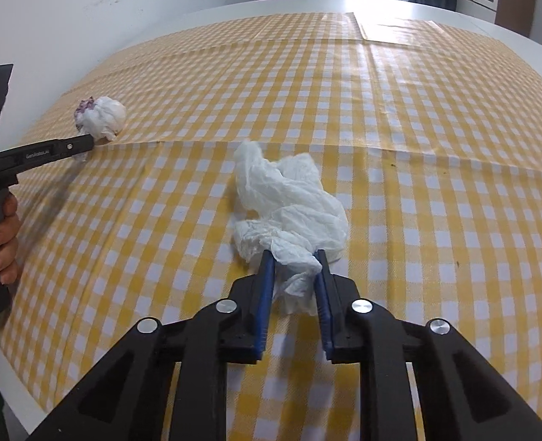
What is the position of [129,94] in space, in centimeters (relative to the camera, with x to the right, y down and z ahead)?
(-22.7, -18.9, 32.7)

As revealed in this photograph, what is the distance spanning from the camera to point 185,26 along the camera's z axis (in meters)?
0.581

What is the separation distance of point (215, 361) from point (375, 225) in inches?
4.69

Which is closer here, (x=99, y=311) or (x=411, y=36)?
(x=99, y=311)

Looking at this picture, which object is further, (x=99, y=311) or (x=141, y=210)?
(x=141, y=210)

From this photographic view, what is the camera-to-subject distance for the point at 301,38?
343mm

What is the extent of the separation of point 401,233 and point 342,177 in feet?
0.181

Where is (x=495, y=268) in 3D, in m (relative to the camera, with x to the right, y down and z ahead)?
(0.133, 0.034, 0.110)

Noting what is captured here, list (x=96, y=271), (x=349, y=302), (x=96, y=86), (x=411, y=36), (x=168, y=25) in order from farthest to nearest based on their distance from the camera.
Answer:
(x=168, y=25) > (x=96, y=86) > (x=411, y=36) > (x=96, y=271) > (x=349, y=302)

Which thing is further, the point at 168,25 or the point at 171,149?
the point at 168,25

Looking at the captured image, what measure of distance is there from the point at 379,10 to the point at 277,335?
72.9cm

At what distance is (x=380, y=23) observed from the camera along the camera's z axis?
379 mm

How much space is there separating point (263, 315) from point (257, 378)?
5.4 centimetres

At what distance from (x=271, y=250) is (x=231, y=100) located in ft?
0.640

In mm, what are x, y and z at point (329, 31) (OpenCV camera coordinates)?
(98, -331, 357)

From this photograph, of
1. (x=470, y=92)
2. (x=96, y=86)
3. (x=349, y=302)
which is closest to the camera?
(x=349, y=302)

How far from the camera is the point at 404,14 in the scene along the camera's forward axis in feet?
1.419

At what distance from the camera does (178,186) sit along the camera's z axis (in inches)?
7.39

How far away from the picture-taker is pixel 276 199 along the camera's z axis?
13.9cm

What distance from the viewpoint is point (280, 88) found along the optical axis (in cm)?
24.9

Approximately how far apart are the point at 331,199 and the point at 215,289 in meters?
0.081

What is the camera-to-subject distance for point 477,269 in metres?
0.113

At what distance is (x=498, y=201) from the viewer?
5.20 inches
